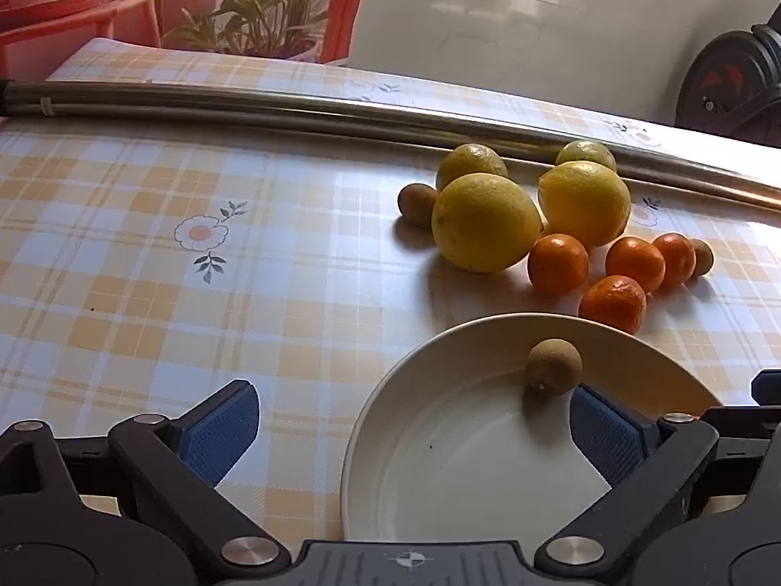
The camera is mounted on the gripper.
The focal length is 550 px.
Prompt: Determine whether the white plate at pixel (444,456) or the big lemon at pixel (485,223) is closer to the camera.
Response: the white plate

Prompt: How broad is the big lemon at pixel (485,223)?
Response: 5.7 centimeters

